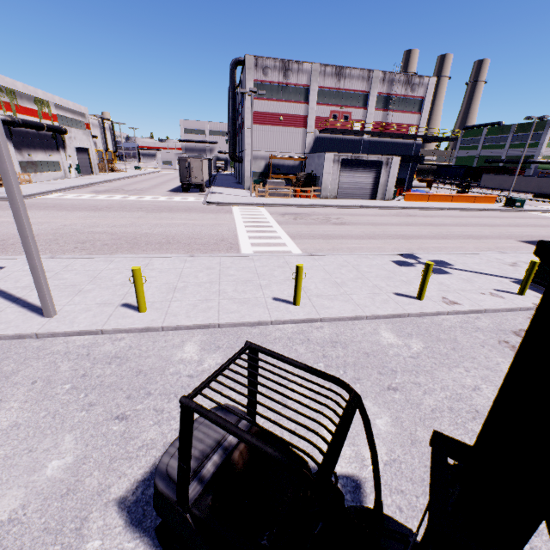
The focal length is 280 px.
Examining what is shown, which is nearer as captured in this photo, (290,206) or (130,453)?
(130,453)

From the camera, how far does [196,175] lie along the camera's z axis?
105 ft

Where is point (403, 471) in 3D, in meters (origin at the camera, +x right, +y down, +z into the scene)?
(1.76, 2.69, 3.76)

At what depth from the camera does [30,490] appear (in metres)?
3.34

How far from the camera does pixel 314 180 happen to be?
3250 cm

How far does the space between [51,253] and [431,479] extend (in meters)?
14.3

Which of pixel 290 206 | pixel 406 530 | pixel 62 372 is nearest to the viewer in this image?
pixel 406 530

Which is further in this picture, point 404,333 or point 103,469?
point 404,333

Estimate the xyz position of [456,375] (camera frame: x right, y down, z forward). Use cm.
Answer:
(369, 203, 559)

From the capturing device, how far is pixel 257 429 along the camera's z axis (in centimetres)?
252

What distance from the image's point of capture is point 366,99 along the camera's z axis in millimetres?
35875

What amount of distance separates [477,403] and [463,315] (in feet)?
12.0

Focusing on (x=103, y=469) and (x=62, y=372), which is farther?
(x=62, y=372)

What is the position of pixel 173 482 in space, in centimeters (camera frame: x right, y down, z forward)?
(-89, 181, 240)

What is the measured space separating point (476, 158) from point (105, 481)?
100 metres

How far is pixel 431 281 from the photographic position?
983 centimetres

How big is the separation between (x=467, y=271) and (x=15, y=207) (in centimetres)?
1416

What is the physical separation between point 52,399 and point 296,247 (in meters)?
11.1

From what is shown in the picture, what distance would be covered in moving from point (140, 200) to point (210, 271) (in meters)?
20.3

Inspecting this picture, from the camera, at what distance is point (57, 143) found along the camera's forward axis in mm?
39531

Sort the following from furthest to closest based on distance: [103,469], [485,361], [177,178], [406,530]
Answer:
[177,178], [485,361], [103,469], [406,530]

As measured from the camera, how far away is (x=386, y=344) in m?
6.45

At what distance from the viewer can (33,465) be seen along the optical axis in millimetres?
3609
